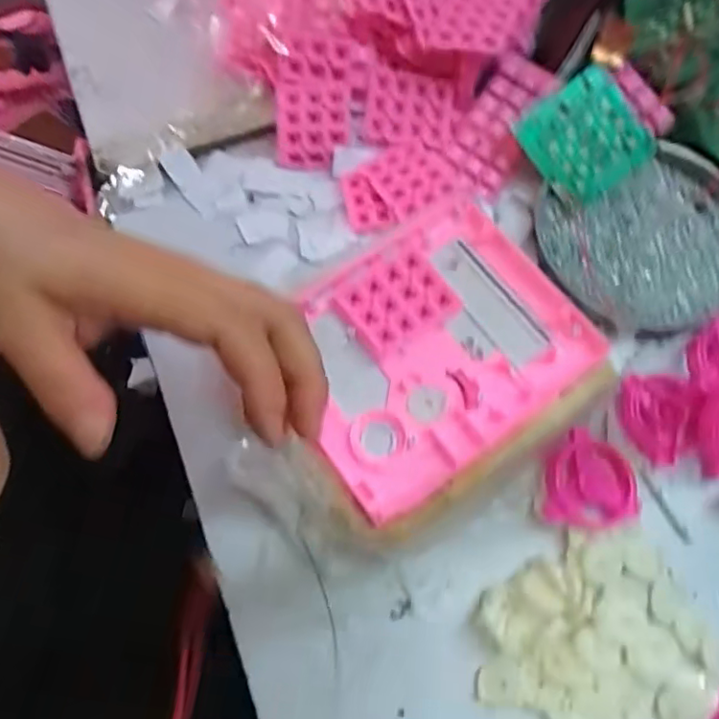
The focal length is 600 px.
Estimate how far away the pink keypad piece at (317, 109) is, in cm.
41.6
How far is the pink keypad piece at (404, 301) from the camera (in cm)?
35.1
